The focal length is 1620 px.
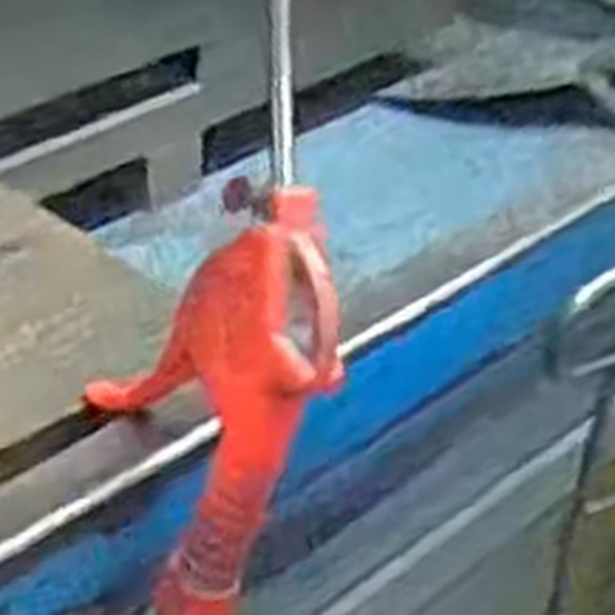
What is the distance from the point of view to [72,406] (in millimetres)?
495

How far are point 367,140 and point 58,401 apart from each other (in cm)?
27.5

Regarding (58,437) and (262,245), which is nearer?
(262,245)

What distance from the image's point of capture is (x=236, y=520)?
43.7 cm

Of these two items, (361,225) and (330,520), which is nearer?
(330,520)

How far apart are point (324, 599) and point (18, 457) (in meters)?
0.144

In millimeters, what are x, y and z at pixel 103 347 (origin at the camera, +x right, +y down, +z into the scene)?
(-66, 13, 524)

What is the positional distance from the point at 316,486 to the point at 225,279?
5.60 inches

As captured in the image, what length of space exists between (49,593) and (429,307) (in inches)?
6.50

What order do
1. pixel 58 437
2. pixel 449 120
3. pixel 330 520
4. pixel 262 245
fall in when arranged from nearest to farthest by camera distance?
1. pixel 262 245
2. pixel 58 437
3. pixel 330 520
4. pixel 449 120

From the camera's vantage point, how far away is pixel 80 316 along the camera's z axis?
538 mm

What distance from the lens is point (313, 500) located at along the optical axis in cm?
54.4

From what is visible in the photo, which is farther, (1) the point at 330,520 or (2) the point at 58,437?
(1) the point at 330,520

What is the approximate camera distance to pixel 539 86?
76.6 cm

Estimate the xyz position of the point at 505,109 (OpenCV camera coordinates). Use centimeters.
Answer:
(9.5, -9.5, 77.8)

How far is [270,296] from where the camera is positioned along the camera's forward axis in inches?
16.02

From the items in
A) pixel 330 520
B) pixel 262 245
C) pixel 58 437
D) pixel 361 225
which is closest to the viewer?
pixel 262 245

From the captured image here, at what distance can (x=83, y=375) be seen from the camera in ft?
1.671

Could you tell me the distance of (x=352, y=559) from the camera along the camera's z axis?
571mm

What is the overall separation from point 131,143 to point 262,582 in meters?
0.210

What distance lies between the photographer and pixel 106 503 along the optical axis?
45.4 centimetres

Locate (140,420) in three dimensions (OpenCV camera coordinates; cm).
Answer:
(-5.0, 3.4, 48.2)

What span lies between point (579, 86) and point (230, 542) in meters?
0.394
